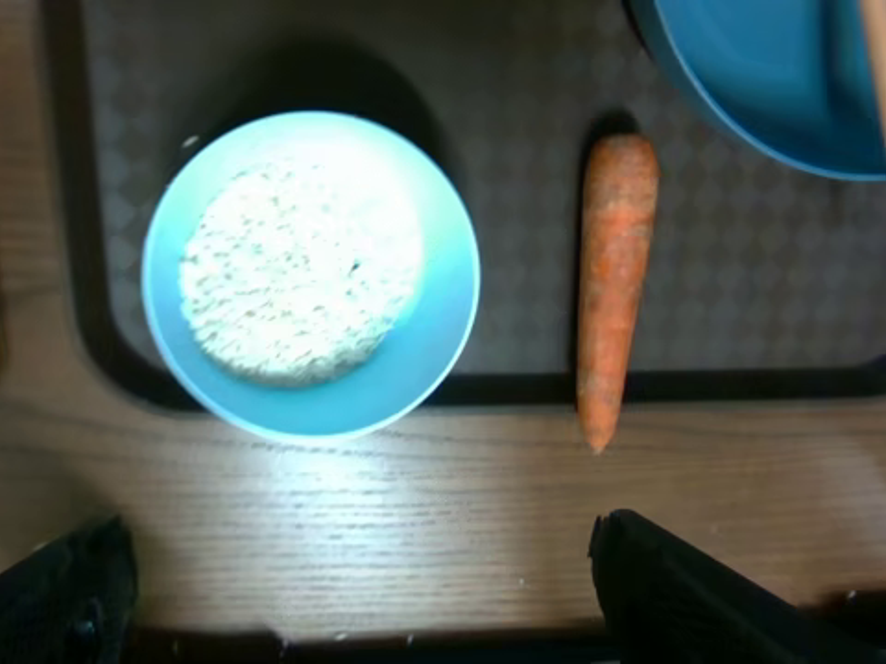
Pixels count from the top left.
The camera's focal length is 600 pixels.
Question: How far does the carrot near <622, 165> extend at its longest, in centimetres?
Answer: 13.3 centimetres

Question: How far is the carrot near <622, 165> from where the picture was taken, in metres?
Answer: 0.232 metres

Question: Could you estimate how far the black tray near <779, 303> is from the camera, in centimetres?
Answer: 28.0 centimetres

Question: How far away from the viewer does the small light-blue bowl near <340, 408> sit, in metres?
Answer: 0.242 metres

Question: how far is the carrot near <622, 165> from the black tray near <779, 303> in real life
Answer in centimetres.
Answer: 11.9 centimetres

